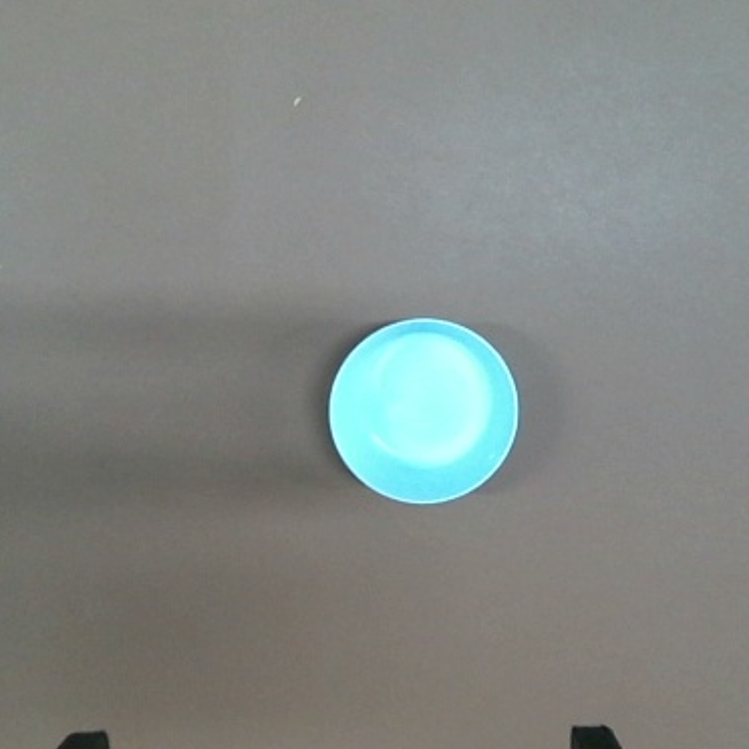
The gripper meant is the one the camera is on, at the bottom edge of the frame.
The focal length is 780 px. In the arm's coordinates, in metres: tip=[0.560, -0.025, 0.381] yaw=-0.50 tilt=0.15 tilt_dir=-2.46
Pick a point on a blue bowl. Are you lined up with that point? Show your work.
Blue bowl: pixel (421, 395)
Spot straight below the gripper: (404, 405)
Error right in the picture ≈ 0.011 m
Error up in the picture ≈ 0.006 m
Picture right, in the arm's axes = (cos(yaw), sin(yaw)) = (cos(-0.50), sin(-0.50)) = (0.878, -0.479)
Picture up, in the arm's axes = (-sin(yaw), cos(yaw)) = (0.479, 0.878)
Move = error right × picture right + error up × picture up = 0.011 × (0.878, -0.479) + 0.006 × (0.479, 0.878) = (0.013, 0.000) m
Goal = tip + move = (0.560, -0.025) + (0.013, 0.000) = (0.573, -0.025) m
Distance to move = √(0.013² + 0.000²) = 0.013 m
Lined up (within 0.02 m)? 0.013 < 0.02, so yes
